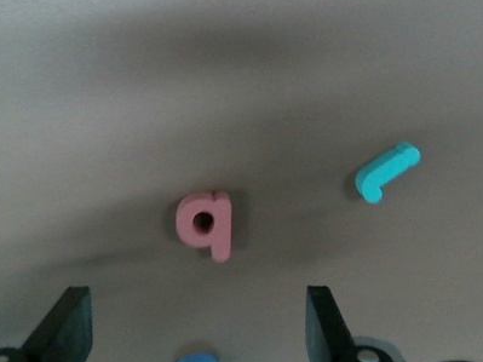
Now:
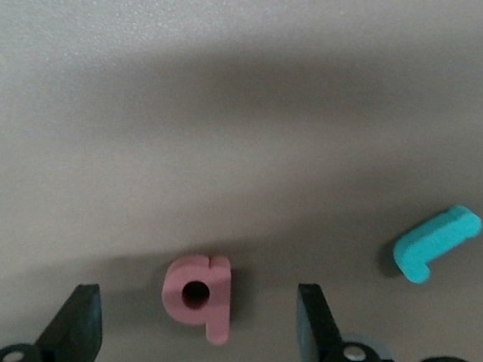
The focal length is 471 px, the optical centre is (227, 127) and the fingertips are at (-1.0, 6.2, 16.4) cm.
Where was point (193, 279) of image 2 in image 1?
[200, 211]
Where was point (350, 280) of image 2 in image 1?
[323, 203]
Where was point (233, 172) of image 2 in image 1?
[223, 117]
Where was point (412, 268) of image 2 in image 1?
[369, 192]
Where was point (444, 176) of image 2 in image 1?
[392, 118]
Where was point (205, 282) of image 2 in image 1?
[210, 213]
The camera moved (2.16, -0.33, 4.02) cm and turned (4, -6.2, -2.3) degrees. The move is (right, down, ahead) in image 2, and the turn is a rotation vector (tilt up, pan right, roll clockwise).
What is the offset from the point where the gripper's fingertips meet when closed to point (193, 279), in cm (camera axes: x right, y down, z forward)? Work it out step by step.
In image 1: (200, 211)
Lens distortion: small
With the camera's turn undone = (200, 211) rotated by (-4, 6.2, 2.3) degrees = (247, 245)
Shift in x = 247 − 193 = 54 px
Pixels from centre = 247 − 227 = 20 px
Depth = (focal length × move right − pixels from centre × move ahead) ÷ shift = (471 × 2.16 − 20 × 4.02) ÷ 54 = (1017.36 − 80.4) ÷ 54 = 936.96 ÷ 54 = 17.4 cm
Right of the camera = (x − centre x) × depth ÷ focal length = (193 − 227) × 17.4 ÷ 471 = -1.3 cm
Down from the camera = (y − centre y) × depth ÷ focal length = (279 − 127) × 17.4 ÷ 471 = 5.6 cm
From the fingertips = (right, down, depth) − fingertips = (-1.3, 5.6, 17.4) − (-1.0, 6.2, 16.4) = (-0.3, -0.6, 1.0) cm
If I closed now, would that point be between the fingertips? maybe
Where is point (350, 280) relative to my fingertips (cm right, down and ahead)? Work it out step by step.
In image 1: (323, 203)
Lens distortion: small
With the camera's turn undone = (323, 203) rotated by (-4, 6.2, 2.3) degrees = (375, 245)
Shift in y = 245 − 280 = -35 px
Pixels from centre = 245 − 127 = 118 px
Depth = (focal length × move down − pixels from centre × move ahead) ÷ shift = (471 × (-0.33) − 118 × 4.02) ÷ (-35) = (-155.43 − 474.36) ÷ (-35) = -629.79 ÷ (-35) = 18.0 cm
Right of the camera = (x − centre x) × depth ÷ focal length = (350 − 227) × 18.0 ÷ 471 = 4.7 cm
Down from the camera = (y − centre y) × depth ÷ focal length = (280 − 127) × 18.0 ÷ 471 = 5.8 cm
From the fingertips = (right, down, depth) − fingertips = (4.7, 5.8, 18.0) − (-1.0, 6.2, 16.4) = (5.7, -0.4, 1.6) cm
If I closed now, would that point be between the fingertips? no
